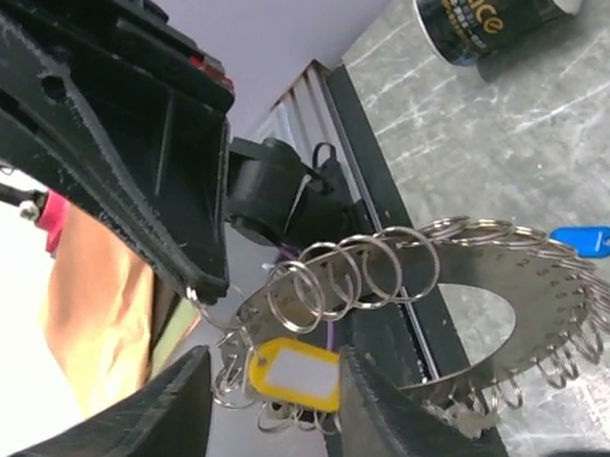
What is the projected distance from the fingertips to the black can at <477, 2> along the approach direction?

37cm.

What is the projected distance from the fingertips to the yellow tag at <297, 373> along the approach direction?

2cm.

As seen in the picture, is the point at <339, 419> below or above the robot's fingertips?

Below.

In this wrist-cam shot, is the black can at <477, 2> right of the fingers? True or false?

True.

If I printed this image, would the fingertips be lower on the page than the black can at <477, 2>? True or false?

True.

